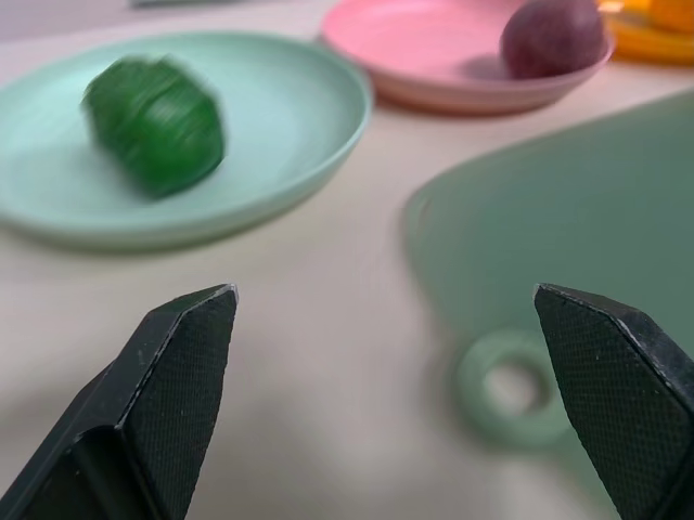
(1) how far away is the point at (543, 130) from the point at (497, 475)
Give it in inches. A rough figure will do. Tell me briefly.
Solution: Around 8 inches, point to point.
(2) How far is the point at (543, 130) from me, looking through this camera? Give it in inches. A rough figure will do. Answer in a sentence.
Solution: It's roughly 9 inches from the lens.
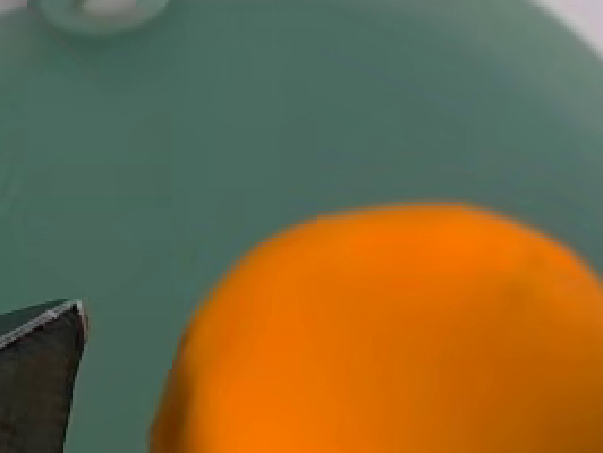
(3) how far away is the point at (216, 386) from the point at (579, 91)
Give it in inches. A rough figure will do. Tell me briefly.
Solution: Around 6 inches, point to point.
(4) How far is the point at (1, 402) from me, looking through this camera? Give it in inches. A rough figure will do. Answer in a sentence.
Solution: It's roughly 3 inches from the lens.
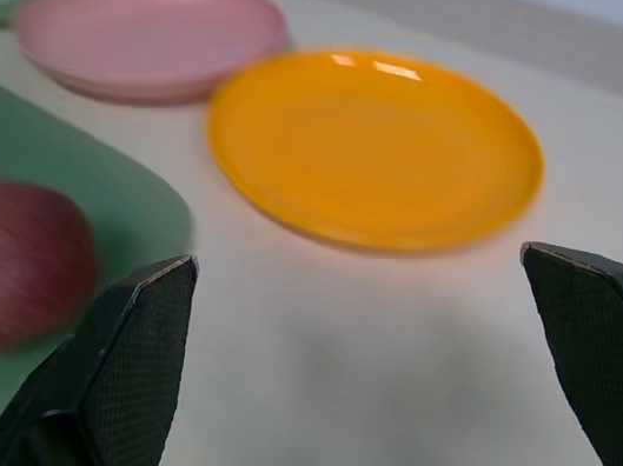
(5) how far away is the point at (397, 66) from the point at (14, 464)
Give it in inches. A rough figure will do. Tell me briefly.
Solution: Around 14 inches, point to point.
(6) How far is the point at (364, 170) from me, looking through this camera? Give it in inches. A rough figure will do. Answer in a sentence.
Solution: It's roughly 11 inches from the lens.
